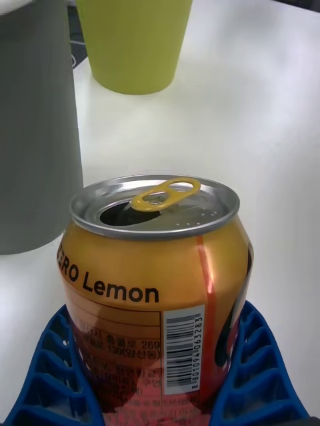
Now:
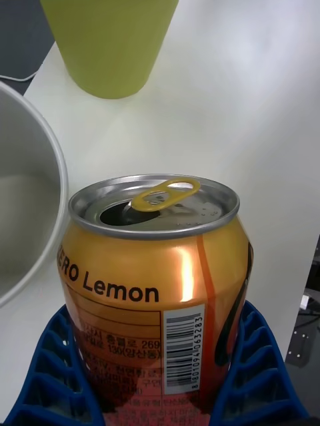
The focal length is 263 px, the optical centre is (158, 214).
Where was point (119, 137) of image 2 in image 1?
[141, 124]
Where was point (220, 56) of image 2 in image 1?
[240, 69]
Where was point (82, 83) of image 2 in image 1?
[105, 78]
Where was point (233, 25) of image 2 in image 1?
[248, 52]
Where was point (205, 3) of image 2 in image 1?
[219, 40]
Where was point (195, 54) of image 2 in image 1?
[216, 68]
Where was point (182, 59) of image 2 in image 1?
[203, 71]
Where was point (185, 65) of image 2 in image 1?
[207, 75]
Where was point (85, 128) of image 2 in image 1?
[105, 117]
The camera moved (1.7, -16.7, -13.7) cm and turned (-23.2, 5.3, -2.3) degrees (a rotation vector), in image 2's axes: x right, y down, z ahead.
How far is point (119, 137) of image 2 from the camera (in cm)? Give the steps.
Same point in image 1: (141, 124)
Lens distortion: small
Without the rotation = (141, 124) rotated by (23.2, -5.3, 2.3) degrees = (115, -27)
Disparity in y = -27 - 137 = -164 px
Pixels from centre = -27 - 214 = -241 px
Depth = (focal length · move down - pixels from centre · move ahead) / disparity = (263 · (-16.7) - (-241) · (-13.7)) / (-164) = (-4392.1 - 3301.7) / (-164) = -7693.8 / (-164) = 46.9 cm
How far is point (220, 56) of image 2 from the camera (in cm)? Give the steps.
Same point in image 1: (240, 69)
Lens distortion: small
Without the rotation = (240, 69) rotated by (23.2, -5.3, 2.3) degrees = (252, -109)
Disparity in y = -109 - 56 = -165 px
Pixels from centre = -109 - 214 = -323 px
Depth = (focal length · move down - pixels from centre · move ahead) / disparity = (263 · (-16.7) - (-323) · (-13.7)) / (-165) = (-4392.1 - 4425.1) / (-165) = -8817.2 / (-165) = 53.4 cm
